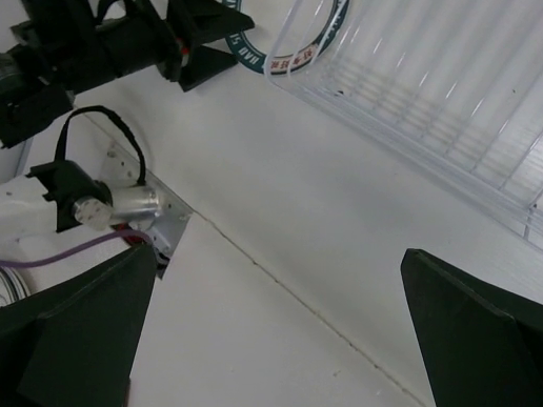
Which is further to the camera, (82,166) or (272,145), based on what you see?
(82,166)

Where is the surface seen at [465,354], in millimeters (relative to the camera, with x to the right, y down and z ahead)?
(47, 36, 98)

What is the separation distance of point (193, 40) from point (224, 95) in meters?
0.14

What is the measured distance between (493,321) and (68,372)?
0.299 feet

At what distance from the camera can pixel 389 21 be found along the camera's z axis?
1.450 feet

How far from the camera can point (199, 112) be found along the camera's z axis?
587 mm

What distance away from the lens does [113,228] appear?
690mm

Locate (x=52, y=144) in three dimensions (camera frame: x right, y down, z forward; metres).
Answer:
(-0.401, -0.108, 0.762)

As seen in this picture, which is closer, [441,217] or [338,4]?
[441,217]

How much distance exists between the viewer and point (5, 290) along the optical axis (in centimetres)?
80.3

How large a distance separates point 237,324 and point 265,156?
23.4cm

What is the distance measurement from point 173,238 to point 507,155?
0.45 m

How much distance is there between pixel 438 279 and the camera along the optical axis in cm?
11.4

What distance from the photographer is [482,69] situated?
40.0cm

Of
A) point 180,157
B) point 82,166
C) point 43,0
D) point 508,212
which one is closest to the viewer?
point 43,0

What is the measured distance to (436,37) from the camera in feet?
1.38

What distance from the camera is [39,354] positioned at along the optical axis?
0.08 meters

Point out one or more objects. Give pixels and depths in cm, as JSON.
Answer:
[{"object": "dish rack", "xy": [434, 98], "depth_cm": 42.5}]
